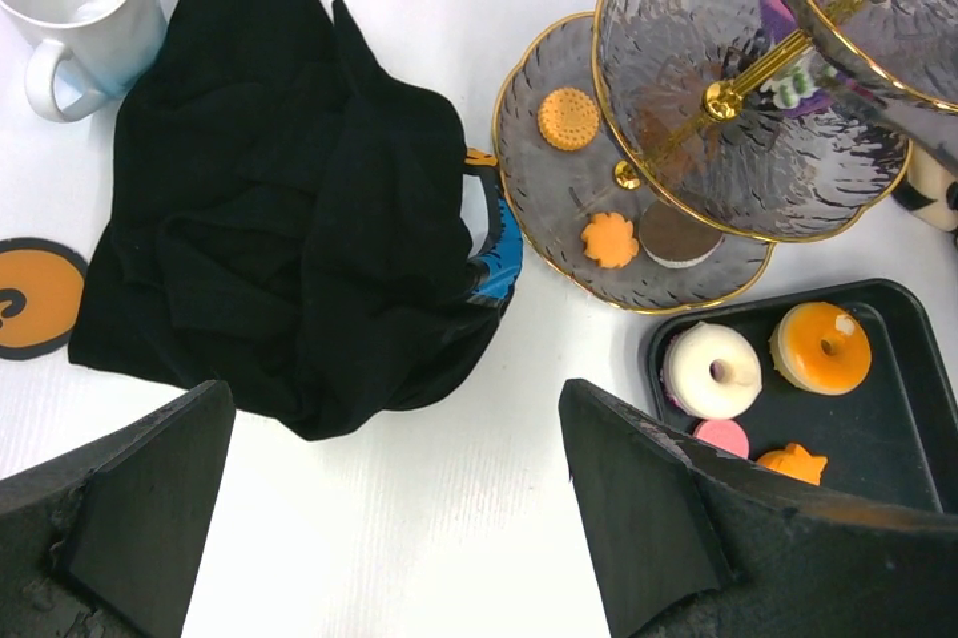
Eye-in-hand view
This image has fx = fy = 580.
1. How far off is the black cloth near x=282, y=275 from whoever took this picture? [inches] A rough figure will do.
14 in
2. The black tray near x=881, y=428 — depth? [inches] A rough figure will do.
18 in
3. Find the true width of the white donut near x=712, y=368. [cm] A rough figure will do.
7 cm
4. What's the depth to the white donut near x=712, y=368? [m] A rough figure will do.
0.42 m
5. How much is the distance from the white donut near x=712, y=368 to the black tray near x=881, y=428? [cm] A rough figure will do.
16 cm
